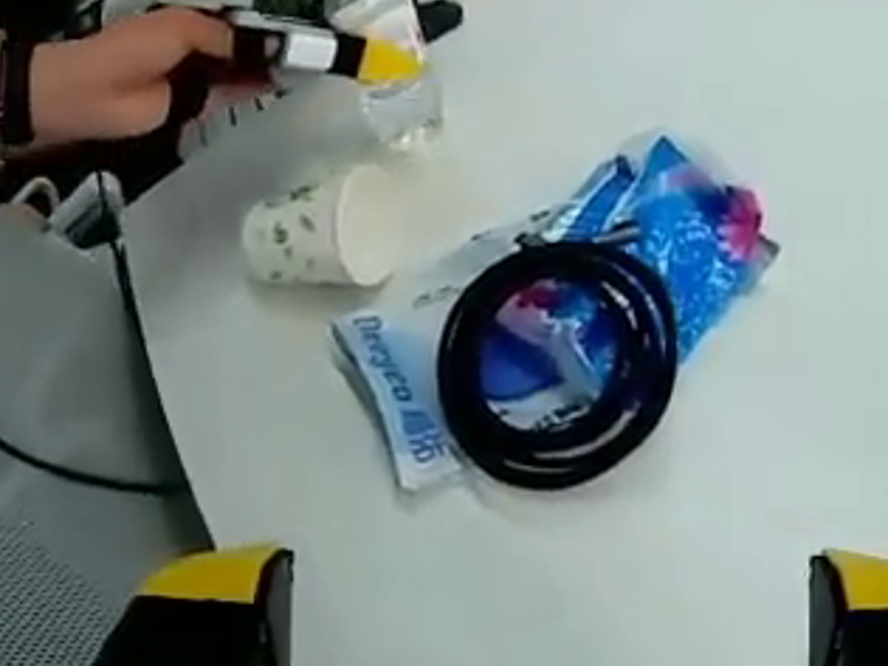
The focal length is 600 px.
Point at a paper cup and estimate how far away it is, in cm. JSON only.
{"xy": [334, 229], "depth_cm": 31.0}
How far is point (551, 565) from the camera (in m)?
0.231
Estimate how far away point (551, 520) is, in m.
0.244
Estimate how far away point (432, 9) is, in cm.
55.8
